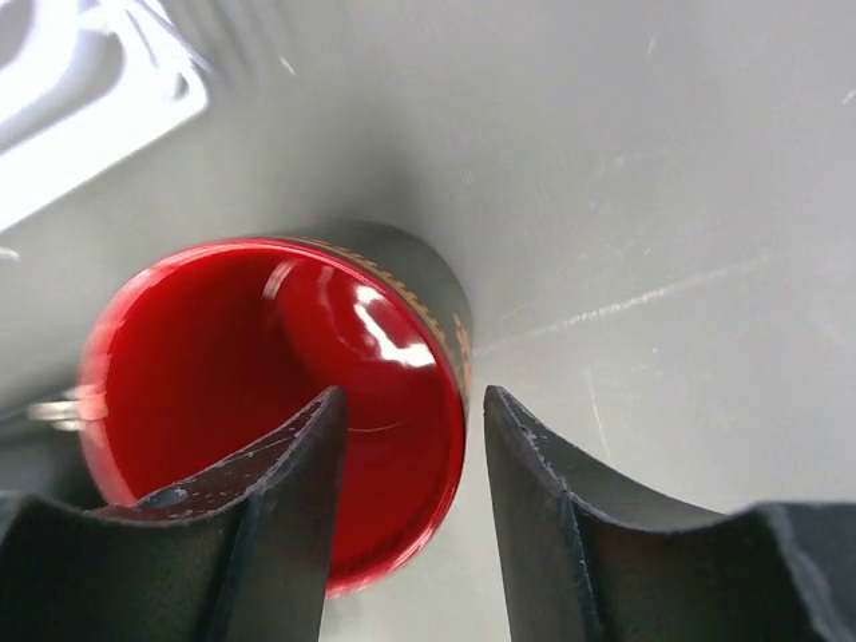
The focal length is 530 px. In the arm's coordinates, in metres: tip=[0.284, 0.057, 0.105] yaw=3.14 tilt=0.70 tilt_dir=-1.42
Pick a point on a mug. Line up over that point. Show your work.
Mug: pixel (224, 337)
Where the gripper would land: (442, 332)
Offset right in the image ≈ -0.078 m
Offset up in the image ≈ 0.006 m
Image right, in the arm's axes = (cos(yaw), sin(yaw)) = (cos(3.14), sin(3.14)) = (-1.000, 0.002)
Image up, in the arm's axes = (-sin(yaw), cos(yaw)) = (-0.002, -1.000)
Move = offset right × image right + offset up × image up = -0.078 × (-1.000, 0.002) + 0.006 × (-0.002, -1.000) = (0.078, -0.006) m
New position = tip + move = (0.284, 0.057) + (0.078, -0.006) = (0.362, 0.051) m
Distance to move = √(0.078² + (-0.006)²) = 0.078 m
Already lined up (within 0.02 m)? 0.078 ≥ 0.02, so no
